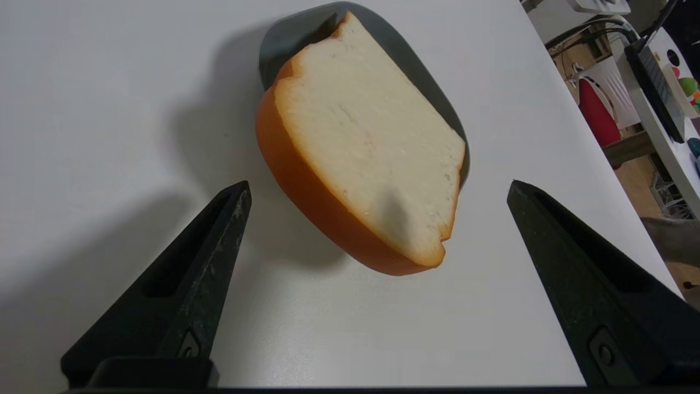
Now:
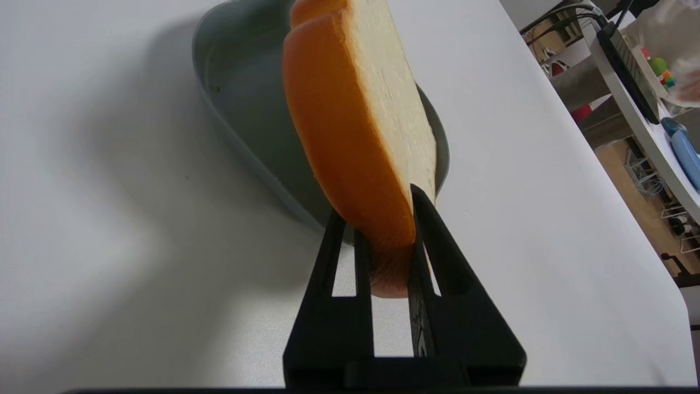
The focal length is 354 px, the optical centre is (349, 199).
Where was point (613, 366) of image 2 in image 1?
hidden
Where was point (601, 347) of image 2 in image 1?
hidden
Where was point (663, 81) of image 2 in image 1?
[693, 101]
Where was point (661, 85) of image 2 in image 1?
[691, 105]
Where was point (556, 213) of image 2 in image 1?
hidden
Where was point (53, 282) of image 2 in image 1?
[119, 206]
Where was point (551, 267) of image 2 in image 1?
hidden
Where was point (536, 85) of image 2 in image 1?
[555, 94]
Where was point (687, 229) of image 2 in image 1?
out of view
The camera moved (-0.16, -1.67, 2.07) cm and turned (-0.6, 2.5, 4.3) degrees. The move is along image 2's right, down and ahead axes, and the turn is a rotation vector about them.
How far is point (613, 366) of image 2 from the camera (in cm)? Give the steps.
Match in image 1: hidden, so can't triangulate
Depth ≈ 30.7 cm
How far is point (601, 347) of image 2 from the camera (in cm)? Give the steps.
Match in image 1: hidden, so can't triangulate
Depth ≈ 30.7 cm
